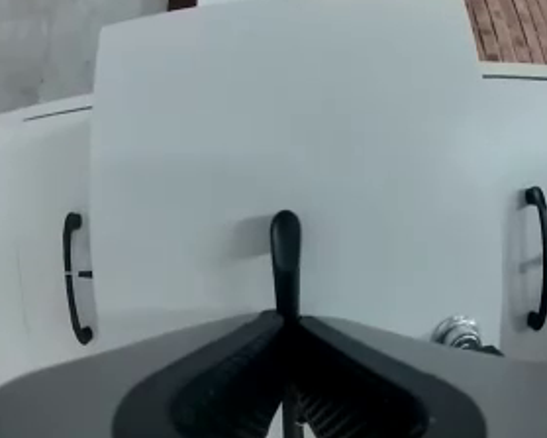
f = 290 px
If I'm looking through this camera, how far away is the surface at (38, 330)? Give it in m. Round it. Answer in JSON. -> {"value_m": 0.24}
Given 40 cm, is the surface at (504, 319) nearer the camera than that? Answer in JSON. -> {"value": true}
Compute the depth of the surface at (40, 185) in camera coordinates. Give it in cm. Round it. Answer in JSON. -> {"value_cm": 23}
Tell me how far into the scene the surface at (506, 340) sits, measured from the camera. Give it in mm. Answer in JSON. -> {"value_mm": 194}
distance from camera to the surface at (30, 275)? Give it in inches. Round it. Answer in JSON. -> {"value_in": 9}
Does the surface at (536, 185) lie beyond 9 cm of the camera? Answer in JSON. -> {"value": true}
